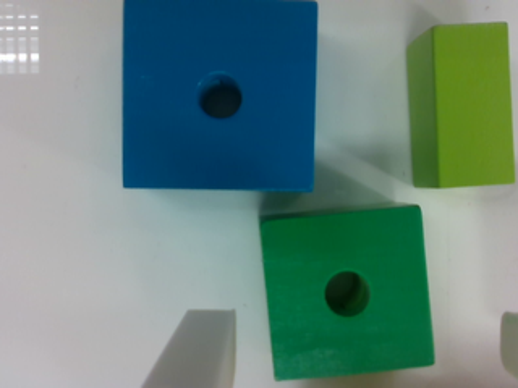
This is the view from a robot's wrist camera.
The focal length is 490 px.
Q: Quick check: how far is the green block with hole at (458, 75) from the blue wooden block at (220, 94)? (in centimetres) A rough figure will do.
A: 9
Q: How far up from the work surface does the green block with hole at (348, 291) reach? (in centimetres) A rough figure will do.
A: 3
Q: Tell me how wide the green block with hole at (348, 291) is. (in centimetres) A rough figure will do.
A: 6
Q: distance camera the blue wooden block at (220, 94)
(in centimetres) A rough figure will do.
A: 20
